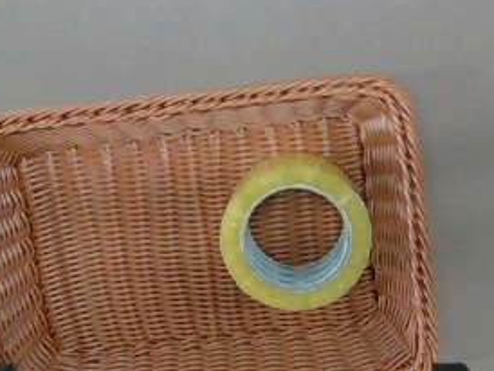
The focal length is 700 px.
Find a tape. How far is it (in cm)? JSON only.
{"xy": [283, 287], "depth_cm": 51.6}
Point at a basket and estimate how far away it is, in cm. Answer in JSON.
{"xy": [87, 208], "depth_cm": 56.1}
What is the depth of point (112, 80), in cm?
55.3
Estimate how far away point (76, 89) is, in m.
0.554
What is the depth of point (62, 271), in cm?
56.8
